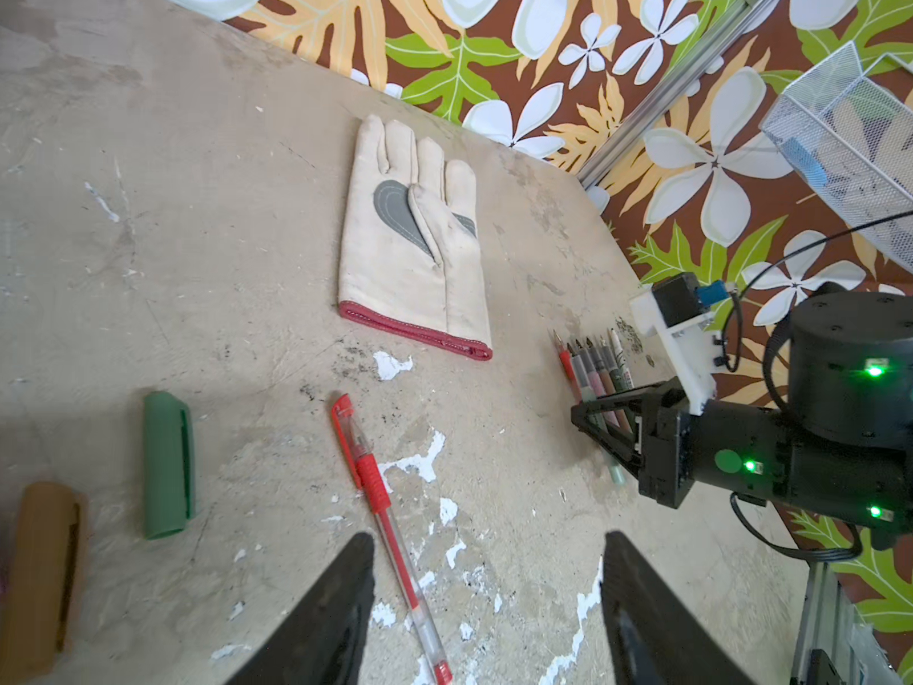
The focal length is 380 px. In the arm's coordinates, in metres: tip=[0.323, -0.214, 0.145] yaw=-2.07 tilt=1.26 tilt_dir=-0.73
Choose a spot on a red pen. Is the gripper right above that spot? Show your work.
Red pen: pixel (352, 440)
Spot straight below the gripper: (315, 627)
Gap right in the image: about -0.005 m (measured in the arm's xy plane; from this camera angle, the point appears right of the landing spot)
Gap up in the image: about 0.080 m
Image right, in the arm's axes = (cos(yaw), sin(yaw)) = (cos(-2.07), sin(-2.07)) = (-0.479, -0.878)
Image up, in the arm's axes = (-sin(yaw), cos(yaw)) = (0.878, -0.479)
Move = gap right * image right + gap up * image up = -0.005 * (-0.479, -0.878) + 0.080 * (0.878, -0.479) = (0.073, -0.034) m
Goal = tip + move = (0.323, -0.214) + (0.073, -0.034) = (0.396, -0.248) m
Length of the move = sqrt(0.073^2 + (-0.034)^2) = 0.081 m
Lined up (within 0.02 m)? 0.081 >= 0.02, so no
